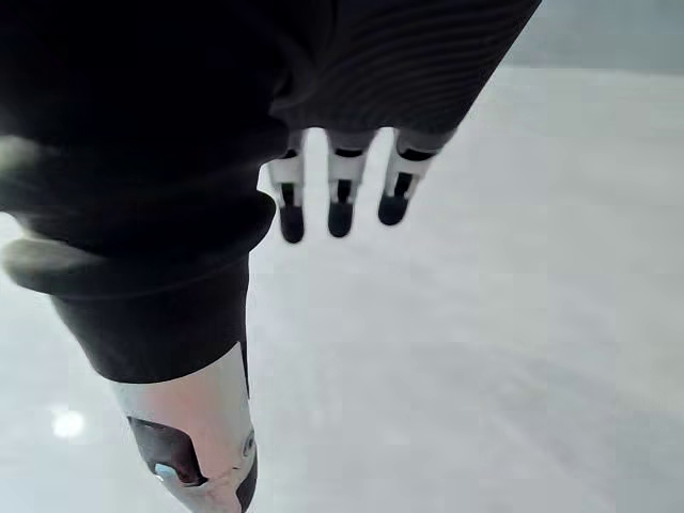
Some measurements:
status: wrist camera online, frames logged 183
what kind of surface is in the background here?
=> it's a plain, pale grey-white surface that looks smooth and a bit shiny.
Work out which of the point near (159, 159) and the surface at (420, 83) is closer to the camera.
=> the point near (159, 159)
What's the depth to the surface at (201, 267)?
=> 2 in
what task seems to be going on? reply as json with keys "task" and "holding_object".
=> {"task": "unclear, the hand is just over an empty pale surface", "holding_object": false}
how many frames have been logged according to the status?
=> 183 frames
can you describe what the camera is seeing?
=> a robot hand with black covering and white, dark-tipped fingers reaches in from the top and left. behind it is a mostly empty pale surface with a bright spot of glare at the lower left. the hand doesn't appear to be holding anything.
